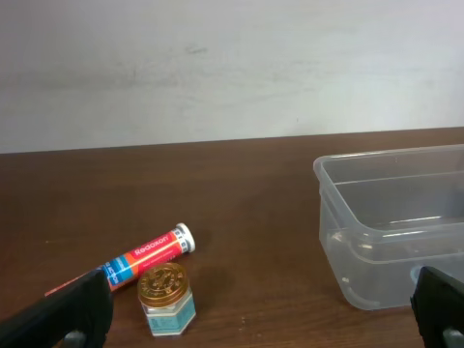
Query: Move the container at (412, 199), not the camera: which way, horizontally, gets it centred in the image?
Result: left
Query: Is the small gold-lidded jar to the right or left of the gripper in the image?
Result: left
Query: Moving 5 centimeters along the pointing direction, do the gripper's fingertips overshoot the small gold-lidded jar? Answer yes or no.
Result: no
